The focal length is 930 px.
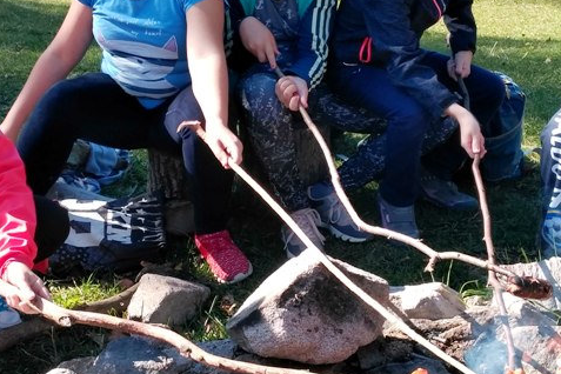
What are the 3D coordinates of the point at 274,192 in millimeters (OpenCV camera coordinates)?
(-22, 19, 3623)

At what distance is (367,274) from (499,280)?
0.36 metres

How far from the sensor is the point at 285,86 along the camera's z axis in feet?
11.0

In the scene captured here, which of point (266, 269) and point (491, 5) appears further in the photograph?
point (491, 5)

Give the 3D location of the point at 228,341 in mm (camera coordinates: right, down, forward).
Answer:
(-145, 434, 2639)

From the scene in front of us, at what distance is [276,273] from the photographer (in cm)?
254

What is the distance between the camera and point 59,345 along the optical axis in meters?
2.97

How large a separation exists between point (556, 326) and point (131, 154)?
8.03ft

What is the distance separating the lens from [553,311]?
8.80 feet

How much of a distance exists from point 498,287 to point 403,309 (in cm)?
33

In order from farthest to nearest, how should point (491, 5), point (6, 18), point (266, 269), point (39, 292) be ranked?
1. point (491, 5)
2. point (6, 18)
3. point (266, 269)
4. point (39, 292)

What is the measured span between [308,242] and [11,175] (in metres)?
1.03

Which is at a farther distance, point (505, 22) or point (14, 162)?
point (505, 22)

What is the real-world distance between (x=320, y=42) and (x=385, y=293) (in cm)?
142

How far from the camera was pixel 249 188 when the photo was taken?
153 inches

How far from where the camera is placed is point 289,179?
3.54 metres

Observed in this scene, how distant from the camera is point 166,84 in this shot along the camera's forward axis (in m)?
3.47

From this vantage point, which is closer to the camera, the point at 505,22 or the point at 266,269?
the point at 266,269

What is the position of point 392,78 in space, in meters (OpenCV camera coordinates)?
(0.43, -0.42, 3.59)

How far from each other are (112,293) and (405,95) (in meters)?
1.32

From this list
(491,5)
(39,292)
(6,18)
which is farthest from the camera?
(491,5)

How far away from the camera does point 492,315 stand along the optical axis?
102 inches

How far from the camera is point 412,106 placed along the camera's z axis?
11.6ft
